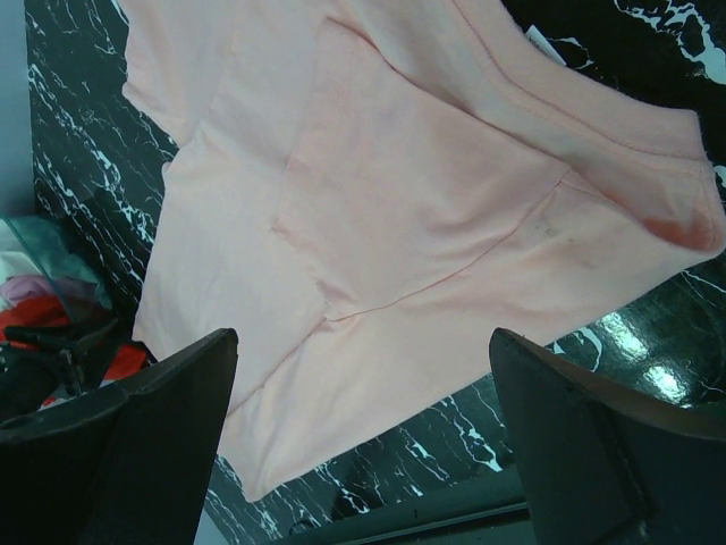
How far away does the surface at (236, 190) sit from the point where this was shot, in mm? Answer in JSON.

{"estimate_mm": 399}

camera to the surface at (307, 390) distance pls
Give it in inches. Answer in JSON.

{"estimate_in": 18}

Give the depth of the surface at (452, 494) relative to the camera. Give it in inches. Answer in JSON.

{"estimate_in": 15}

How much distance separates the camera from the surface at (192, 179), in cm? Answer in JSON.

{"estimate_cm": 43}

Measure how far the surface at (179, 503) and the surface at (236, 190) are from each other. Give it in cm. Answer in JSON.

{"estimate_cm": 33}

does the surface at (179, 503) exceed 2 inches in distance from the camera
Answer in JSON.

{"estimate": true}

